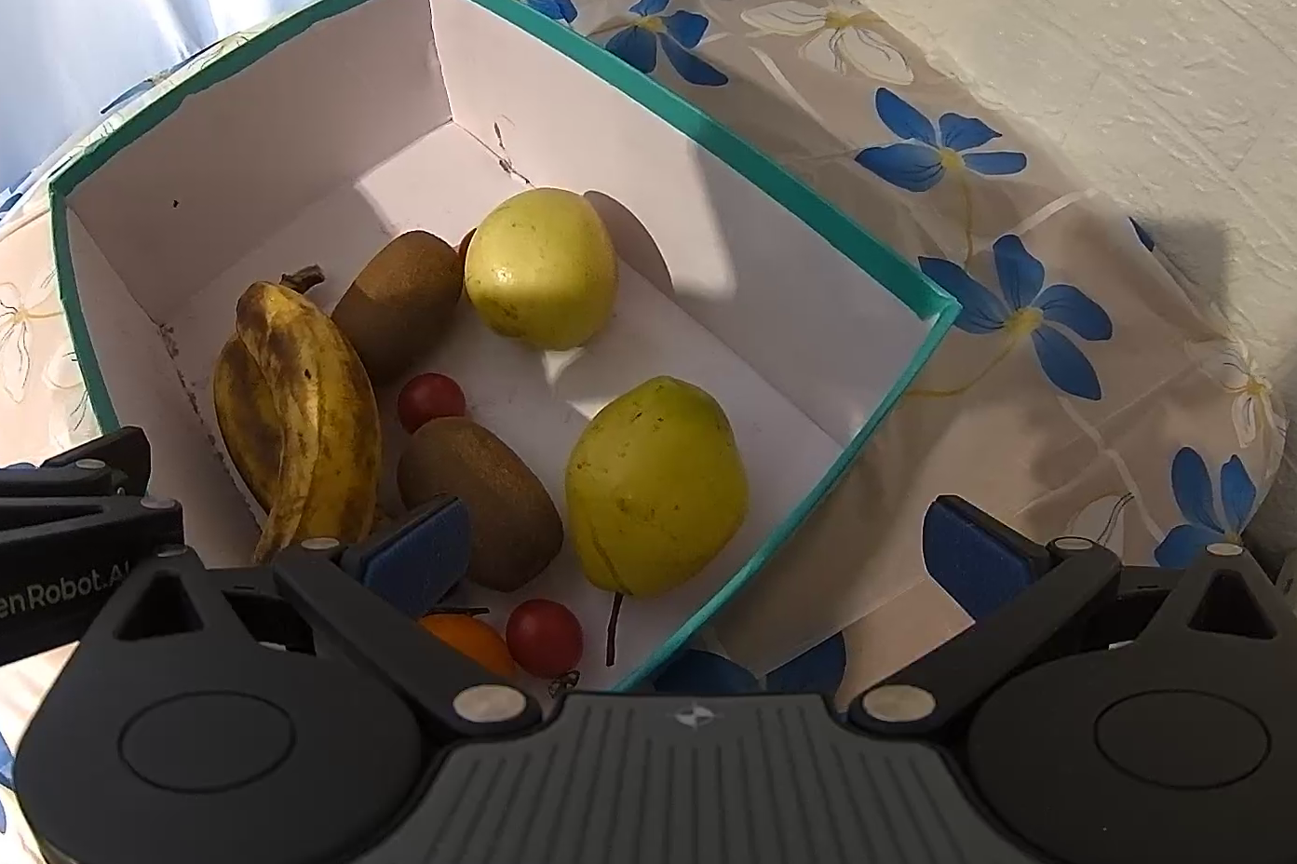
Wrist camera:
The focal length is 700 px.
Question: A hand reaching in from which edge of the photo is more likely to knock the teal-rimmed white box at 409,101, left or right?
Answer: Left.

Question: Sorting by position in the frame with the highest in the image listed first, which of the round yellow fruit at 538,264 or the yellow pear-like fruit at 657,482 comes first?
Answer: The round yellow fruit.

Question: Should a person facing the camera turn right to look at the teal-rimmed white box at 409,101?
Answer: Yes.

